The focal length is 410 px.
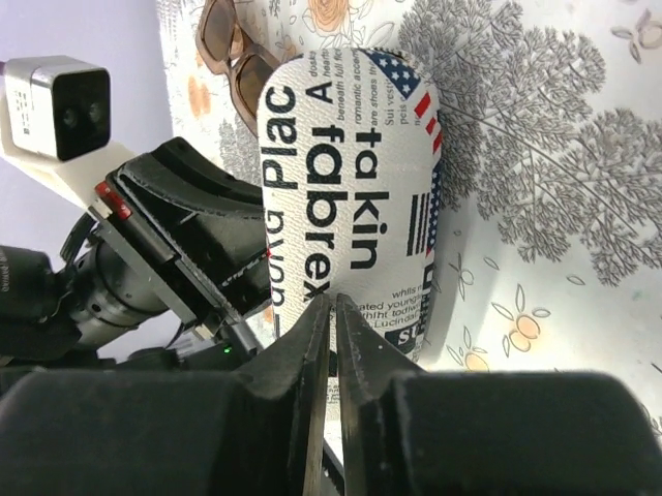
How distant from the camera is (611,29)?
0.109 meters

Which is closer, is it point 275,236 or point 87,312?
point 275,236

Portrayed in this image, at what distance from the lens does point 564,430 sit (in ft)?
0.099

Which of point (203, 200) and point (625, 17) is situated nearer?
point (625, 17)

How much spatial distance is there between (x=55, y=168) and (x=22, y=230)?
0.524 m

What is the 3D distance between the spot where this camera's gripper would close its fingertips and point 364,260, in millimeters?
21

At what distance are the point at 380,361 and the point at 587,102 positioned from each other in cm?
9.9

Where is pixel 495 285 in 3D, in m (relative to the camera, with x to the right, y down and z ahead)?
(0.064, 0.013, 0.162)

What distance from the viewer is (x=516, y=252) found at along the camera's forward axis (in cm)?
15.0

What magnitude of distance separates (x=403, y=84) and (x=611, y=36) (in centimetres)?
5.8

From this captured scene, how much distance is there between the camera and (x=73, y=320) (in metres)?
0.242

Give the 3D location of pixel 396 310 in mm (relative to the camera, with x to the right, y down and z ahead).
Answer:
(25, 23, 163)

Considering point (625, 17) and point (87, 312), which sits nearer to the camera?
point (625, 17)

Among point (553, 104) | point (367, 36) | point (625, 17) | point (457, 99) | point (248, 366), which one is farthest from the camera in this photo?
point (367, 36)

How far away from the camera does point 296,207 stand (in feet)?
0.452

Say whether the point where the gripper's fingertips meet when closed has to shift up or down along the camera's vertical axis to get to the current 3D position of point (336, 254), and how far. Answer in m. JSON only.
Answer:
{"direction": "up", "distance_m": 0.019}

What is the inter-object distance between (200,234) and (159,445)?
7.42 inches

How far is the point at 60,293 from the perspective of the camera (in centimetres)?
23.4

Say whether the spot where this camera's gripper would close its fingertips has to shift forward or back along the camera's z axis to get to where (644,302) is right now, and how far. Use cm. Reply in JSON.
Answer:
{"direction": "back", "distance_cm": 3.1}

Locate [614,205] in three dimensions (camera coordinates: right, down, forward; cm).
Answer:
(8.3, -1.4, 11.9)

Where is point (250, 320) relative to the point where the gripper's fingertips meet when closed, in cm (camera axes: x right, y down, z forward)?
(-9.5, 5.9, 31.6)

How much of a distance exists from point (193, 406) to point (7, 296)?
22.5cm

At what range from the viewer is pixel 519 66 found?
0.132 metres

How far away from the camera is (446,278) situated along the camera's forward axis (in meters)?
0.184

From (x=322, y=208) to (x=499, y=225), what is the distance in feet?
0.226

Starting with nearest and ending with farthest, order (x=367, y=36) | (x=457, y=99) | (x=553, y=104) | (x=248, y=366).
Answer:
(x=248, y=366), (x=553, y=104), (x=457, y=99), (x=367, y=36)

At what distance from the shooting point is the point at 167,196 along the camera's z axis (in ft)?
0.631
